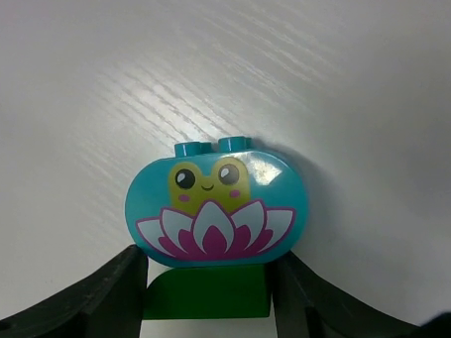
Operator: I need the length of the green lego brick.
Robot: about 4.4 cm
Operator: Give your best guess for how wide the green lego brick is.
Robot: about 1.8 cm
